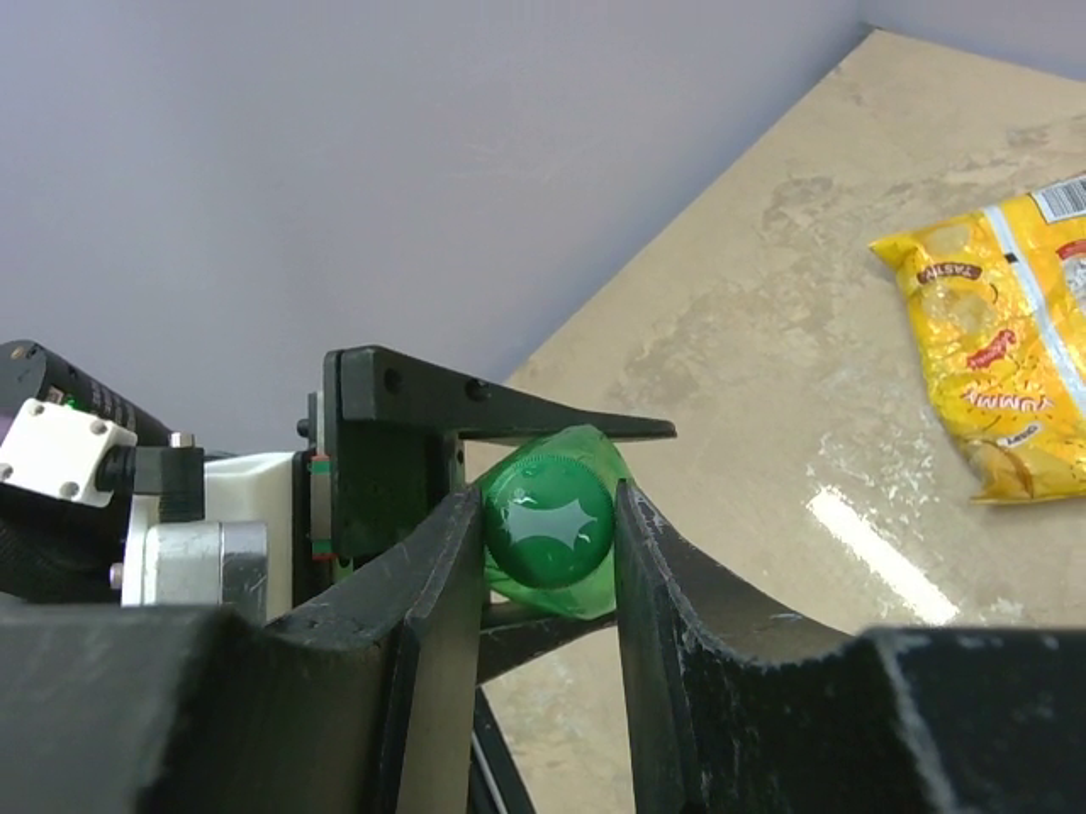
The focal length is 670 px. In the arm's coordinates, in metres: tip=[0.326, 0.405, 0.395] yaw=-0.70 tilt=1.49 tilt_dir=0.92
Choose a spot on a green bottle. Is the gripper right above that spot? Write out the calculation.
Green bottle: at (548, 496)
Spot straight below the gripper: (863, 735)
Error right in the image: about 0.006 m (measured parallel to the ground, though from here the point appears left of the landing spot)
Error up in the image: about -0.005 m (measured parallel to the ground, though from here the point appears above the landing spot)
Image right, in the arm's axes = (cos(yaw), sin(yaw)) = (cos(-0.70), sin(-0.70)) = (0.765, -0.644)
Image up, in the arm's axes = (-sin(yaw), cos(yaw)) = (0.644, 0.765)
Move = error right * image right + error up * image up = 0.006 * (0.765, -0.644) + (-0.005) * (0.644, 0.765) = (0.001, -0.008) m
Target = tip + move = (0.326, 0.405) + (0.001, -0.008) = (0.327, 0.397) m
Length of the move = sqrt(0.001^2 + (-0.008)^2) = 0.008 m
Lined up (within 0.02 m)? 0.008 < 0.02, so yes
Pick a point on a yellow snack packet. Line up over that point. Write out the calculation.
Yellow snack packet: at (990, 278)
Spot straight below the gripper: (863, 735)
Error right in the image: about 0.160 m
Error up in the image: about 0.272 m
Image right, in the arm's axes = (cos(yaw), sin(yaw)) = (cos(-0.70), sin(-0.70)) = (0.765, -0.644)
Image up, in the arm's axes = (-sin(yaw), cos(yaw)) = (0.644, 0.765)
Move = error right * image right + error up * image up = 0.160 * (0.765, -0.644) + 0.272 * (0.644, 0.765) = (0.298, 0.105) m
Target = tip + move = (0.326, 0.405) + (0.298, 0.105) = (0.624, 0.510) m
Length of the move = sqrt(0.298^2 + 0.105^2) = 0.316 m
Lined up before moving (within 0.02 m)? 0.316 >= 0.02, so no
